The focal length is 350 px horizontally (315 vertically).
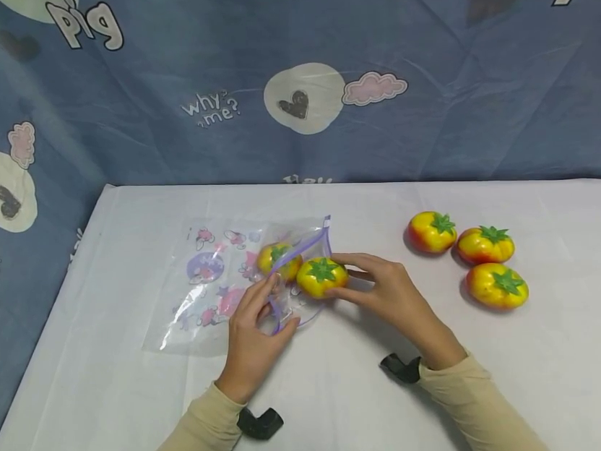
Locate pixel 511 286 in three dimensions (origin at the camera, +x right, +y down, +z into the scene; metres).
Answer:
(0.280, 0.091, 0.511)

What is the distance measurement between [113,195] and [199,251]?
0.829 ft

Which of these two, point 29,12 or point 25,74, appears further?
point 25,74

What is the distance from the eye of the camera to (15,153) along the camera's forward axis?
1.545ft

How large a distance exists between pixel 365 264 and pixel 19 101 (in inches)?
22.95

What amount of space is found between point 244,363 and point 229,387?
0.034 meters

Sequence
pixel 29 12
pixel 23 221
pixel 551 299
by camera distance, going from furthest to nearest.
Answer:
pixel 551 299
pixel 23 221
pixel 29 12

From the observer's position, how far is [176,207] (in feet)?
2.172

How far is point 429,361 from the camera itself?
1.436 ft

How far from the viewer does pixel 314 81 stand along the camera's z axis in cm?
49.3

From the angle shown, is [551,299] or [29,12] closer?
[29,12]

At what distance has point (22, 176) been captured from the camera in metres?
0.475

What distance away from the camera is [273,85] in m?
0.496

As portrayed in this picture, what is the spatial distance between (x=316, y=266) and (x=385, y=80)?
12.42 inches

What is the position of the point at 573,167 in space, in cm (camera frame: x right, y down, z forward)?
(47.6, -11.4, 67.7)

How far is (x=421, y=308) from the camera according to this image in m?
0.451

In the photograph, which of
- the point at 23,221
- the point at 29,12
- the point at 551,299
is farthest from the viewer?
the point at 551,299

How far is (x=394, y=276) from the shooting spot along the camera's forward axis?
0.458m

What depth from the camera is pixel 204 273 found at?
584 millimetres

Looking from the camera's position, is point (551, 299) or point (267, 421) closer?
point (267, 421)

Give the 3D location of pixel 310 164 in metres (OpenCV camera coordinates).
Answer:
(0.018, -0.126, 0.652)

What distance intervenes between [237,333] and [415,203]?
40.5 cm

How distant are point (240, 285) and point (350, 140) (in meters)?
0.333
